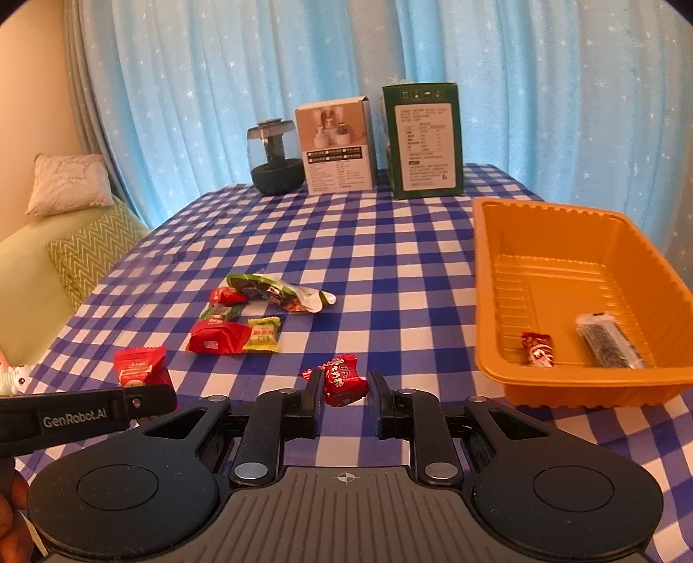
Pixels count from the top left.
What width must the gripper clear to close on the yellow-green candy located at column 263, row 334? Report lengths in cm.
about 2.6 cm
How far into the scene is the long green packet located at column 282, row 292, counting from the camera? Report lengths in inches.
about 12.4 in
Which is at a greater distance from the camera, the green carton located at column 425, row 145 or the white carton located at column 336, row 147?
the white carton
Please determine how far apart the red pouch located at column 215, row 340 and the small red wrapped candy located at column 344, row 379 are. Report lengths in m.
about 0.192 m
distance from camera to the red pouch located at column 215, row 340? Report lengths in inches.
about 11.2 in
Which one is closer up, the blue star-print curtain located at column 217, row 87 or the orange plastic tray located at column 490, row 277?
the orange plastic tray
